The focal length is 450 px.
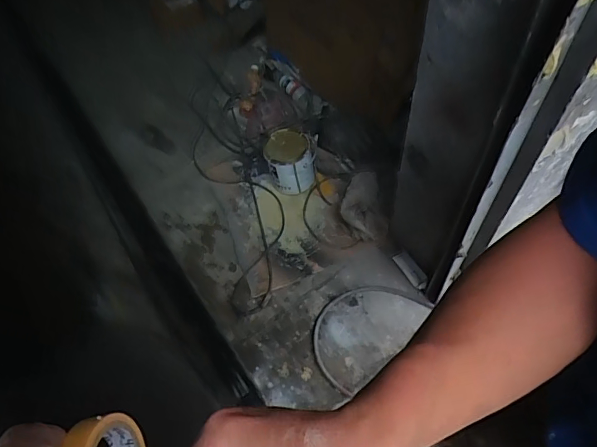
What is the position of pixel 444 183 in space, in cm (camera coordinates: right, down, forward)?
(31.7, -8.6, 96.5)

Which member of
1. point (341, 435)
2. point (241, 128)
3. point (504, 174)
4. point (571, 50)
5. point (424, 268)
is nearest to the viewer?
point (341, 435)

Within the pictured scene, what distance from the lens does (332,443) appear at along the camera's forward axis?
0.224 metres

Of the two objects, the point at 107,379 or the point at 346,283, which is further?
the point at 346,283

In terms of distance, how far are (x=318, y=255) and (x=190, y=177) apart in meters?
0.533

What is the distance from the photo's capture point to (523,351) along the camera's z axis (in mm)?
280

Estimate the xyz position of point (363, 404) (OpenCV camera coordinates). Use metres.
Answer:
(0.036, 0.099, 0.244)

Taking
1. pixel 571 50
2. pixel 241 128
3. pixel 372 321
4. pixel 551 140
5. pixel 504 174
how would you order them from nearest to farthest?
pixel 571 50 < pixel 551 140 < pixel 504 174 < pixel 372 321 < pixel 241 128

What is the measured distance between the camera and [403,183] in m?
1.097

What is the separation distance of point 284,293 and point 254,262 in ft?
0.431

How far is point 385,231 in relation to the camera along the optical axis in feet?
4.356

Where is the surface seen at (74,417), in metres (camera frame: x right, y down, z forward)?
(-0.316, 0.274, 0.628)

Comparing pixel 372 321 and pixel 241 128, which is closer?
pixel 372 321

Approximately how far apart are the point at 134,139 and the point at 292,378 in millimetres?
985

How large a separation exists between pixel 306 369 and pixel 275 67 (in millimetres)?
1106

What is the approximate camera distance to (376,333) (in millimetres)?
1252

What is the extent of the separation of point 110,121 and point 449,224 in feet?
3.872

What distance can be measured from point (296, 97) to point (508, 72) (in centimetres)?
106.3

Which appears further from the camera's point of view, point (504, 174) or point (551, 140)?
point (504, 174)

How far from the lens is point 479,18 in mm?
721

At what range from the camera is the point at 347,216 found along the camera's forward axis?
4.327 feet

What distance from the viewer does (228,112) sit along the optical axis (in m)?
1.671

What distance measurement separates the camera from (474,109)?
0.785 m
